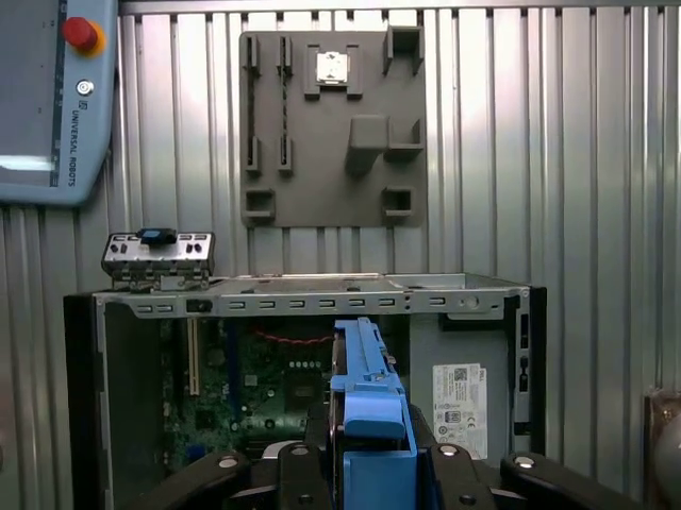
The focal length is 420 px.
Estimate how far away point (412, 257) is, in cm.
48.6
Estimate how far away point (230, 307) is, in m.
0.309
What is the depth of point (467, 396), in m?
0.330
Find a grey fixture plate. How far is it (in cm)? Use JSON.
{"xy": [331, 128], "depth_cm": 46.9}
